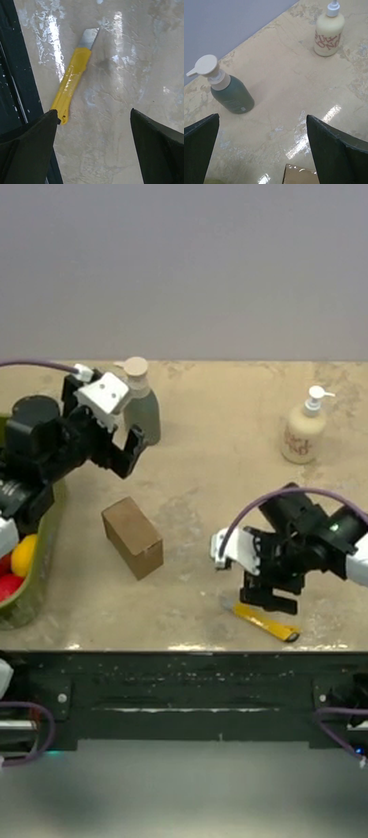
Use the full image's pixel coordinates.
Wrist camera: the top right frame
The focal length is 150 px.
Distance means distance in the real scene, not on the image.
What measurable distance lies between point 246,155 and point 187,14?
0.42 m

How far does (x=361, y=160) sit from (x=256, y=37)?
60.1 centimetres

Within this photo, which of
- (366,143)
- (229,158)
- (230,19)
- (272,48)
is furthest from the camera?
(272,48)

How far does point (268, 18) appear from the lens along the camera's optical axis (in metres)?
0.61

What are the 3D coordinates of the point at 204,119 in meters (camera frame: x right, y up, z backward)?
(-0.059, -0.023, -0.120)

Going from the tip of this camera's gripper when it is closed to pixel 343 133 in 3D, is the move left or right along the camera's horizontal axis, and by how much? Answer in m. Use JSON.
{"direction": "right", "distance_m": 0.057}

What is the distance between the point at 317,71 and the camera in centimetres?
48.1

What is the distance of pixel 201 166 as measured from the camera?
4.18 inches

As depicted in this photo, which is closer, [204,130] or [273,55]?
[204,130]

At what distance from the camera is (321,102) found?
0.43 metres

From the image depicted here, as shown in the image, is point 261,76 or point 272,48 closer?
point 261,76

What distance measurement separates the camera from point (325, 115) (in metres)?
0.41

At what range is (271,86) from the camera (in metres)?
0.48

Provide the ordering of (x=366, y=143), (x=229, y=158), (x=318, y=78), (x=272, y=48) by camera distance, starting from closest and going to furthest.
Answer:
1. (x=366, y=143)
2. (x=229, y=158)
3. (x=318, y=78)
4. (x=272, y=48)

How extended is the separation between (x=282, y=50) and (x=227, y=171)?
0.42m

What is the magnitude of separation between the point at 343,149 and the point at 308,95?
37.6 centimetres

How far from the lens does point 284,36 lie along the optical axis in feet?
1.89

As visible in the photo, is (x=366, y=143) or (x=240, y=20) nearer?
(x=366, y=143)

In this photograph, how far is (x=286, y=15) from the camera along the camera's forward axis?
63.4cm

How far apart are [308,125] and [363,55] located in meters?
0.45

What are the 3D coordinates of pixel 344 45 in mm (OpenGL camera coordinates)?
(234, 160, -516)

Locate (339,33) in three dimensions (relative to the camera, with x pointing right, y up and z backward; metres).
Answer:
(0.176, 0.164, -0.421)

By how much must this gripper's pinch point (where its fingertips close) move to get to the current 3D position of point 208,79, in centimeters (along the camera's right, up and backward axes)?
(-12.8, 5.1, -16.2)

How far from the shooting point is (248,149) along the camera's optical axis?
1.303 feet

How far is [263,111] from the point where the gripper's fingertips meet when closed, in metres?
0.30

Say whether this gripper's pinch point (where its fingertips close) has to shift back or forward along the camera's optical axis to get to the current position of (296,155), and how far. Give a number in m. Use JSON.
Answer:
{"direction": "forward", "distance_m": 0.227}

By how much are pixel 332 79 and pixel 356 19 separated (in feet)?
0.94
